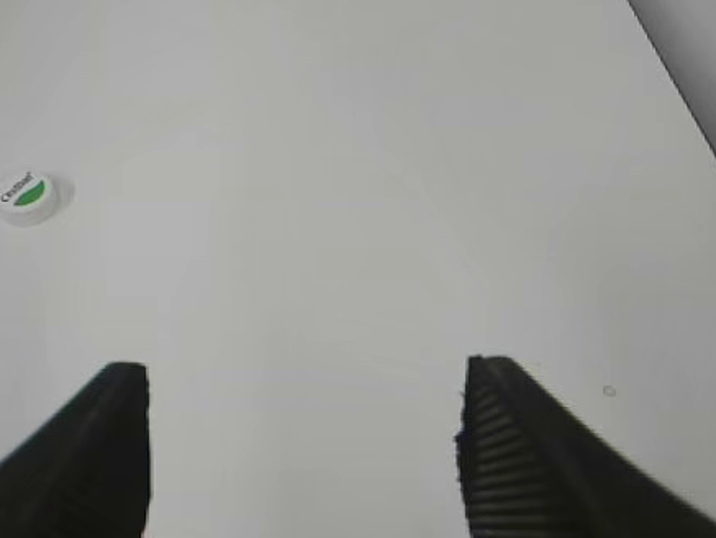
Prompt: Before grasping the white cap located at (25, 197), should you move the gripper right? Yes or no?
Response: No

Prompt: how far ahead of the gripper tips is the white cap located at (25, 197) along its axis
A rough figure will do. Tell me briefly.
Response: 31 cm or so.

